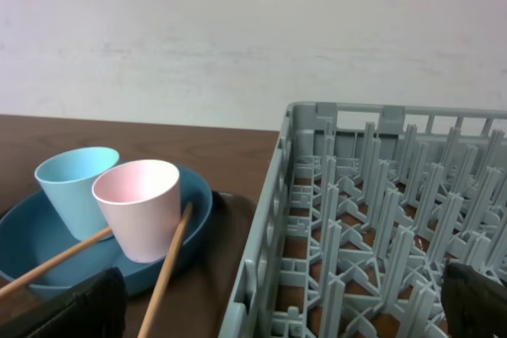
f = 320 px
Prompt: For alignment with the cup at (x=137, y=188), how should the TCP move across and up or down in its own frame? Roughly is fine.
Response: left: 14 centimeters; down: 8 centimeters

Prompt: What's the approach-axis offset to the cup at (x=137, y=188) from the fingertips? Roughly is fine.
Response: ~22 centimeters

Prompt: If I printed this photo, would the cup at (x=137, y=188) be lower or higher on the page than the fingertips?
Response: higher

